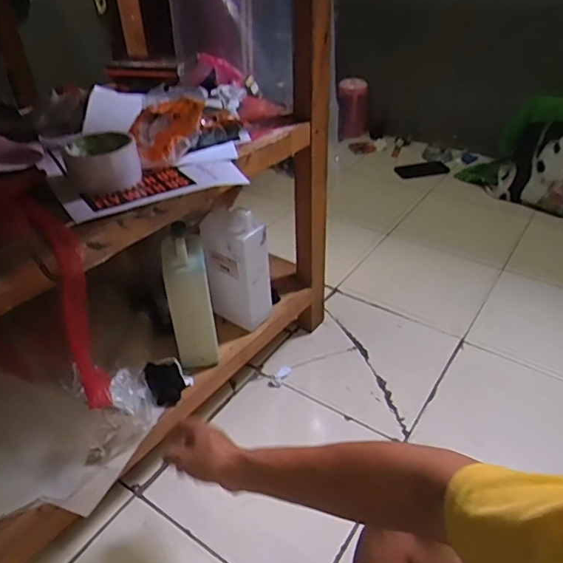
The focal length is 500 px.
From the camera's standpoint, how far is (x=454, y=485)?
395 mm

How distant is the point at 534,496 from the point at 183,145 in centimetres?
53.4

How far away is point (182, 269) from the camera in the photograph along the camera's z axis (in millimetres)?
688

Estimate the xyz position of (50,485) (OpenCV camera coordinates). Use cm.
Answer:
(-29.1, 25.6, 62.9)

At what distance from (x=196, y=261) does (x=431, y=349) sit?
1.954ft

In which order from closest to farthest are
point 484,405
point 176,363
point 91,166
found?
1. point 91,166
2. point 176,363
3. point 484,405

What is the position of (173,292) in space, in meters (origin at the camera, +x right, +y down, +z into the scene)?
(-0.156, 0.016, 0.714)

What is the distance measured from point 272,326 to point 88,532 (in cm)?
42.4

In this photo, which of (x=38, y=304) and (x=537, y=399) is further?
(x=537, y=399)

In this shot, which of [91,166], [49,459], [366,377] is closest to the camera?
[91,166]

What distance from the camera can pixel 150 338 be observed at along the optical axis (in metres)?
0.855

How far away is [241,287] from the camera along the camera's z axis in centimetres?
81.0

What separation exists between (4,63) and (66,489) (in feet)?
3.735

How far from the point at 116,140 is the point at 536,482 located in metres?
0.569

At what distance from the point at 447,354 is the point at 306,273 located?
1.160 feet

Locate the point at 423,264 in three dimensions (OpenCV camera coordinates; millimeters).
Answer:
(377, -46, 1322)

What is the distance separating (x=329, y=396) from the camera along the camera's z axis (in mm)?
894

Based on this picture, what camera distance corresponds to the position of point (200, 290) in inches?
28.07

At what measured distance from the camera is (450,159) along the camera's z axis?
6.022ft

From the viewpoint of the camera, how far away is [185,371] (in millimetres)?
804

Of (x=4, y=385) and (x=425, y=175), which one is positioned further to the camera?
(x=425, y=175)

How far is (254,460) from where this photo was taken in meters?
0.541
